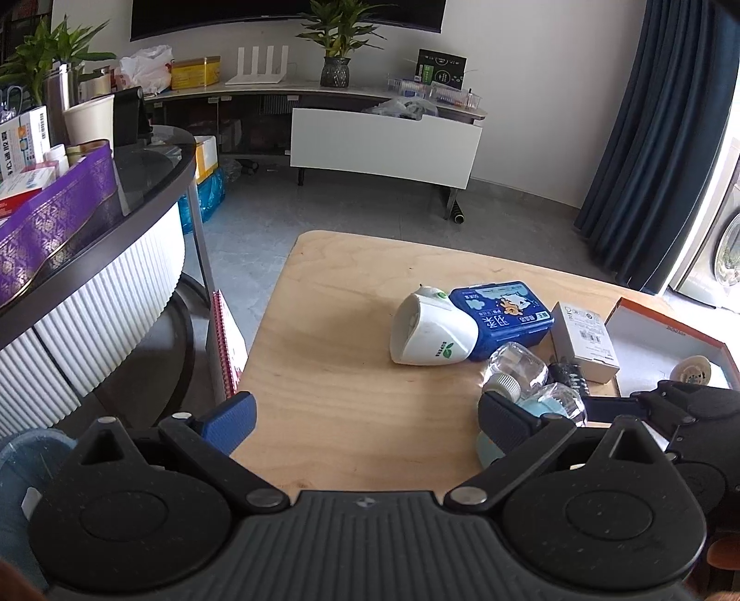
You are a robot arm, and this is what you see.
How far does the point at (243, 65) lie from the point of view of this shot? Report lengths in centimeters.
106.4 centimeters
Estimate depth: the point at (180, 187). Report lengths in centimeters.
35.5 centimeters
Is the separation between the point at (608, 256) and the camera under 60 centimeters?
no
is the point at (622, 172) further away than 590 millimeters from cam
yes
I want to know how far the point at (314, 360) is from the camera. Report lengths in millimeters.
248 millimeters
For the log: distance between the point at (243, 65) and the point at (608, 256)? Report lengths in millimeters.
1681 millimeters
